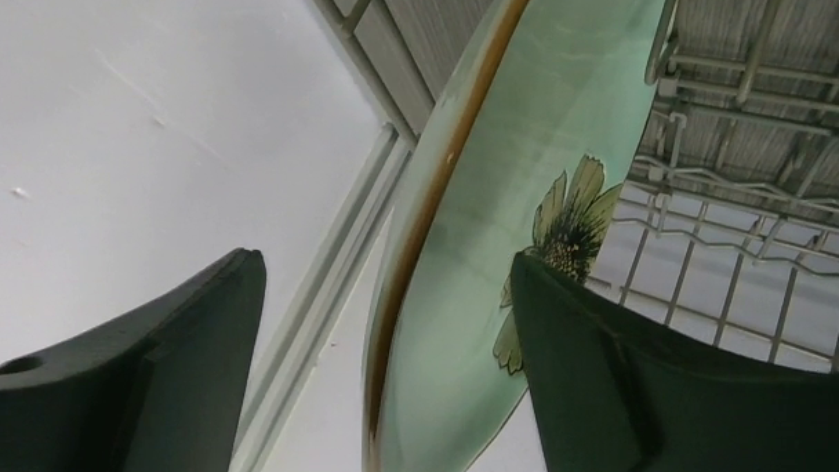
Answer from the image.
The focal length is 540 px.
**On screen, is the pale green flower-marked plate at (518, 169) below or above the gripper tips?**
In the photo, the pale green flower-marked plate at (518, 169) is above the gripper tips.

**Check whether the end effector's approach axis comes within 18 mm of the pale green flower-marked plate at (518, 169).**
No

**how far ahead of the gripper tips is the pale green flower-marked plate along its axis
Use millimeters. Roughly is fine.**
Around 18 mm forward.

